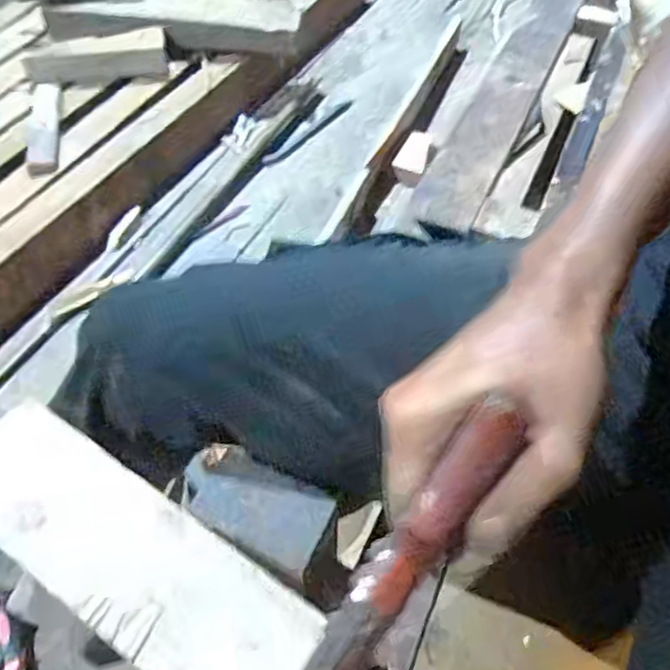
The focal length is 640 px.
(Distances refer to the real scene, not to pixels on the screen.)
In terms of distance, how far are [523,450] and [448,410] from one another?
3.2cm

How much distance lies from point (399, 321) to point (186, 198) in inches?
39.14

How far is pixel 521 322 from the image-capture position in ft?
0.901

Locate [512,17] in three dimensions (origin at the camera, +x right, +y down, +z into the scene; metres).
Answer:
(0.491, -0.883, 1.732)

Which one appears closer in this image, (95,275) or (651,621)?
(651,621)

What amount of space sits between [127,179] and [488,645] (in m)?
1.106

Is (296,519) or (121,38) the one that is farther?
(121,38)

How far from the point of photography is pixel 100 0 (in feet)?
4.561

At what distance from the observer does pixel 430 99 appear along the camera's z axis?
1507mm

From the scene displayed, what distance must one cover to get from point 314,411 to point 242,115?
1.164 metres

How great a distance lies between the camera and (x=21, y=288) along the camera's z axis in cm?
117.6

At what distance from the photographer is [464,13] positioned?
1753 mm

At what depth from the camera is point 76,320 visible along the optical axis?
115.2 centimetres

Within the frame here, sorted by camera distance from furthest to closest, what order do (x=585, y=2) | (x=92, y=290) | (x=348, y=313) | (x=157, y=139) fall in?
(x=157, y=139)
(x=92, y=290)
(x=585, y=2)
(x=348, y=313)

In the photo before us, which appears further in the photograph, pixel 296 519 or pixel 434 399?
pixel 296 519

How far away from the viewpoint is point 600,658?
15.92 inches

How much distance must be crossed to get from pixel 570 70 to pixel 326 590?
4.466 feet

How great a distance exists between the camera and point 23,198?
1.171m

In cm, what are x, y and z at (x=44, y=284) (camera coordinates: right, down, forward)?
(-54.1, -9.7, 120.2)

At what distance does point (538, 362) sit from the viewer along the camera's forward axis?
26.4 cm

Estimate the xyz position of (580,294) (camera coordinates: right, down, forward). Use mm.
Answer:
(105, -18, 272)

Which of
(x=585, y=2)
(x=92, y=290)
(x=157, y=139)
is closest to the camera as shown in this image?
(x=585, y=2)

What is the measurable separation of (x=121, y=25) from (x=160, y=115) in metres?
0.218
